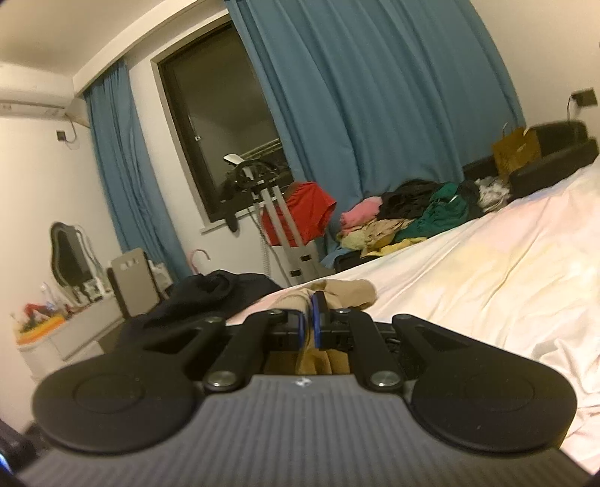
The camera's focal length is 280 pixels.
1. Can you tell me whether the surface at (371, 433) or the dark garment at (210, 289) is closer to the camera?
the surface at (371, 433)
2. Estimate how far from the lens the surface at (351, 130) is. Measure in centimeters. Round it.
153 centimeters
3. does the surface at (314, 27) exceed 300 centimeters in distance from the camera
no
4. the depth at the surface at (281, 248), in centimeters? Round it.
141 centimeters
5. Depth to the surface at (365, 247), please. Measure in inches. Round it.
51 inches
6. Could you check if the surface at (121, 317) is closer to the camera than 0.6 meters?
no
